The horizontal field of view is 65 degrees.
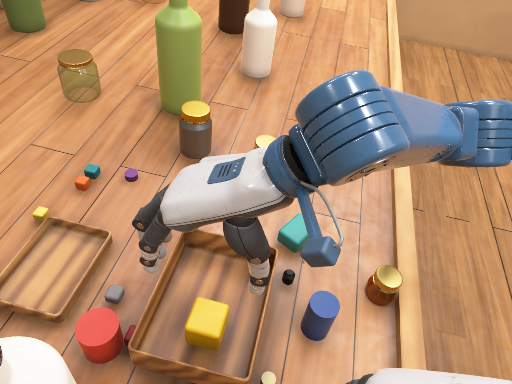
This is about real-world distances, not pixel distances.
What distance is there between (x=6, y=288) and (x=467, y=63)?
3.868 metres

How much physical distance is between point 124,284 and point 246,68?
79.0 cm

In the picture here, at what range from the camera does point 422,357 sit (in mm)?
649

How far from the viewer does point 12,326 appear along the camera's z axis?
63.2 cm

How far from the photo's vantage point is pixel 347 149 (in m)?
0.328

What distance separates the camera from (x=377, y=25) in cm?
168.7

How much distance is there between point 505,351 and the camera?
5.307 ft

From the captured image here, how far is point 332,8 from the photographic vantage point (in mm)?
1769

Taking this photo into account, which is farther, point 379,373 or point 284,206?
point 284,206

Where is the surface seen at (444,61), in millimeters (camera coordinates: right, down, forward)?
(1639, -1134, 3508)

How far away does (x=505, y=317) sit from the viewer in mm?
1731

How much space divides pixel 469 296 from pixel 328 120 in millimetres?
1779

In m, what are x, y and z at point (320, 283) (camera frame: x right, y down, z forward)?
(0.120, 0.170, 0.751)

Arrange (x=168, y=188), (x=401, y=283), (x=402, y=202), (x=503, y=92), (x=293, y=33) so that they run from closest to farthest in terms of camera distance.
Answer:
(x=168, y=188) → (x=401, y=283) → (x=402, y=202) → (x=293, y=33) → (x=503, y=92)

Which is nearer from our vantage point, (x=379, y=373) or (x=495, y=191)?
(x=379, y=373)

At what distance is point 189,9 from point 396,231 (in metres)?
0.676

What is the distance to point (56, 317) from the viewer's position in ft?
2.054

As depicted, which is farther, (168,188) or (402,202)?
(402,202)

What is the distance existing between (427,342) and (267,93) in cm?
117.5

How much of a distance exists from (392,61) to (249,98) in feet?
1.901

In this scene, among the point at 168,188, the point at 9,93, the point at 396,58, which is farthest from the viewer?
the point at 396,58

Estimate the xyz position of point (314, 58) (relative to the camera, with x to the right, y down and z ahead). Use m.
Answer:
(0.204, -0.465, 1.406)

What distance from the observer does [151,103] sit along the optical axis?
43.45 inches
